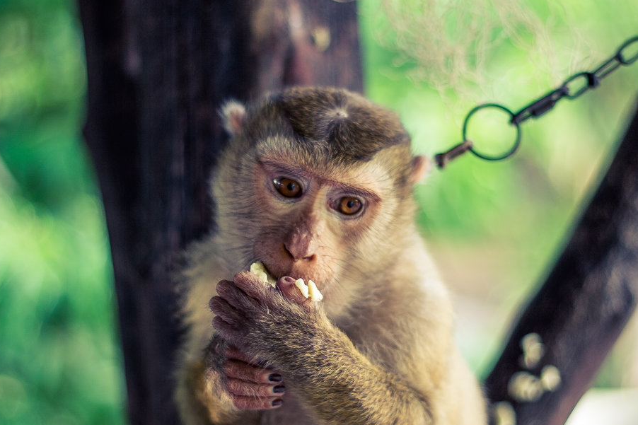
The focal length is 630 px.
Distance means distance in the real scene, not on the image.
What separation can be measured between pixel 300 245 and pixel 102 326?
391 cm

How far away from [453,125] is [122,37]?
2821 mm

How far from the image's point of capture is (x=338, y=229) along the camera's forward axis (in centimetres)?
165

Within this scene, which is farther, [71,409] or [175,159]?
[71,409]

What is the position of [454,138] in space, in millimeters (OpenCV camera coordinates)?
(997, -548, 4774)

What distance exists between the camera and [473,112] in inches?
72.7

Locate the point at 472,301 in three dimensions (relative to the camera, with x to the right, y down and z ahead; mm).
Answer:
(2323, 1353, 9772)

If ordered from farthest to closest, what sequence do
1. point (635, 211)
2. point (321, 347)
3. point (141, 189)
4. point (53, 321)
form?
point (53, 321), point (141, 189), point (635, 211), point (321, 347)

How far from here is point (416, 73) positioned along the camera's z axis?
98.1 inches

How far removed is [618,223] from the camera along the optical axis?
2092 mm

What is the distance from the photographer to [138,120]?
2.55m

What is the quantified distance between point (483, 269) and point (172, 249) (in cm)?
825

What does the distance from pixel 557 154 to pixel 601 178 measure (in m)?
4.71

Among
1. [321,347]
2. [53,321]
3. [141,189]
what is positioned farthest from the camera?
[53,321]

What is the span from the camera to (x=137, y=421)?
2657mm

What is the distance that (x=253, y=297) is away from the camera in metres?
1.43

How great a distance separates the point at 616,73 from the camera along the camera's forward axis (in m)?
6.65

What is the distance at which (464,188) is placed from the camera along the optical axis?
518cm

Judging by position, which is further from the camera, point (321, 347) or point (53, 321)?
point (53, 321)

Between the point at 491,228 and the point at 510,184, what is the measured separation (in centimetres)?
111

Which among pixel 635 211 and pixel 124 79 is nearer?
pixel 635 211

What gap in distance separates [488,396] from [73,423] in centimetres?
390

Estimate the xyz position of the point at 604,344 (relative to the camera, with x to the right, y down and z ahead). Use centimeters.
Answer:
(93, 43, 213)
